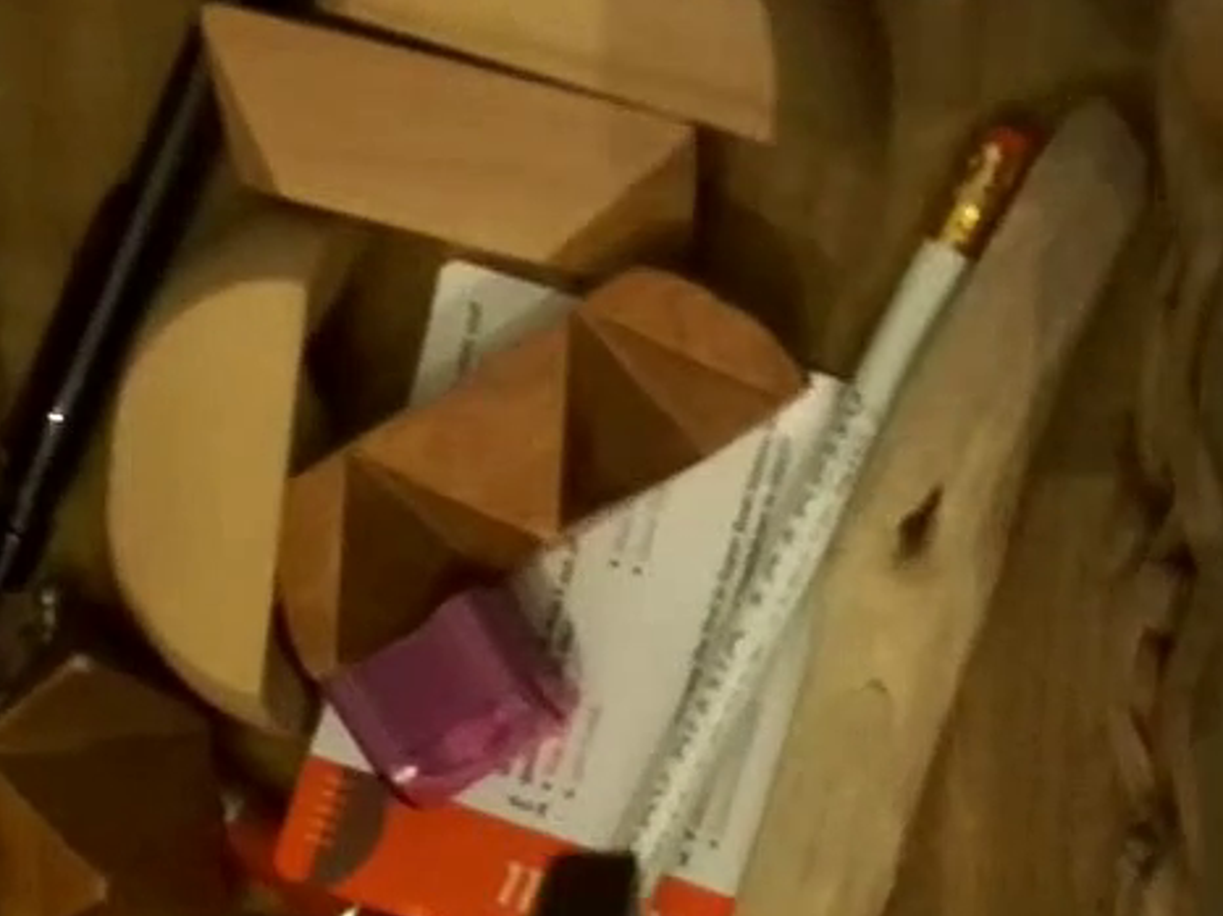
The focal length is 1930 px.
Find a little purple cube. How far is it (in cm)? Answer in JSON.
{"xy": [452, 691], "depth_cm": 25.1}
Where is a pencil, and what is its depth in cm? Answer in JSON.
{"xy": [912, 347], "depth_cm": 24.6}
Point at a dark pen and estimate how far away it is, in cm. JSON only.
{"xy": [108, 292], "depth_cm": 25.5}
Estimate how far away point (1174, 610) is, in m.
0.248
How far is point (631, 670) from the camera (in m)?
0.262
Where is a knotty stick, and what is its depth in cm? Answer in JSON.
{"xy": [896, 683], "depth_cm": 25.4}
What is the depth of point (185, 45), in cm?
24.7
